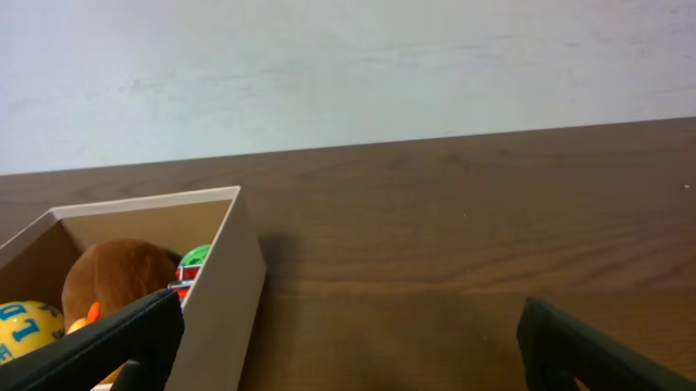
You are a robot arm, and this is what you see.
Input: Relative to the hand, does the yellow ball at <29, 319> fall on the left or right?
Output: left
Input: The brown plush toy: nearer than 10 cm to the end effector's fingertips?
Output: nope
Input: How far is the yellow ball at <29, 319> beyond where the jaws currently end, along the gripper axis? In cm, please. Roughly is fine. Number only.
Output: 11
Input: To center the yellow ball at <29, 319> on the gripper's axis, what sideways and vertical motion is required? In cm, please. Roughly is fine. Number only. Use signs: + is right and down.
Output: [-21, 10]
